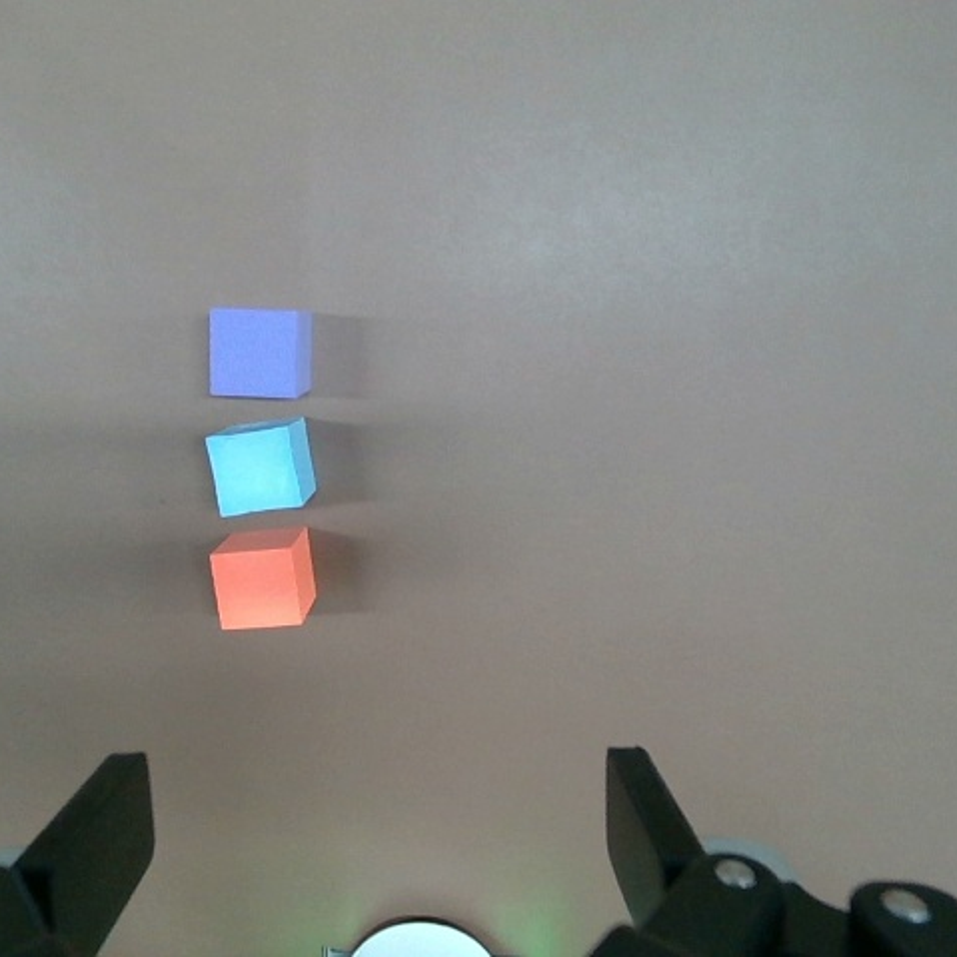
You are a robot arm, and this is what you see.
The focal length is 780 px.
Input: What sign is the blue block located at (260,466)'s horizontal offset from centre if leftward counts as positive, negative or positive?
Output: positive
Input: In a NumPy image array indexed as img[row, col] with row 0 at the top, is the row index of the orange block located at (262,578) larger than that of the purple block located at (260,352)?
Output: yes
